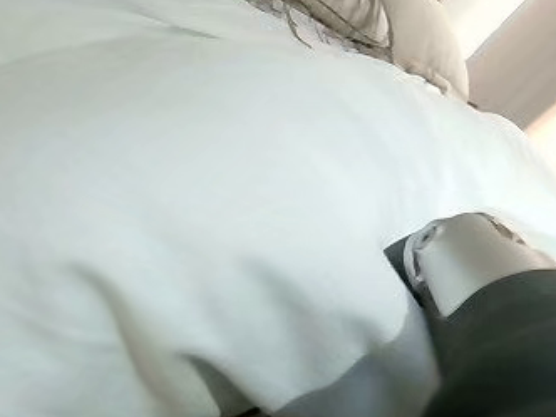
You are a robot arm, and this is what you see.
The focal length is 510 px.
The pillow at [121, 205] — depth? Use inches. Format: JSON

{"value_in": 3.6}

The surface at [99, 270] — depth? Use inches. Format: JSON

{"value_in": 3.4}

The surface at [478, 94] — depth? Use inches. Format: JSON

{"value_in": 129.7}

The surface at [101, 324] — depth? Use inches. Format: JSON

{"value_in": 3.5}

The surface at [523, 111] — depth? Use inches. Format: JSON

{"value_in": 128.3}

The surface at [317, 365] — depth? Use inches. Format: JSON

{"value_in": 3.8}

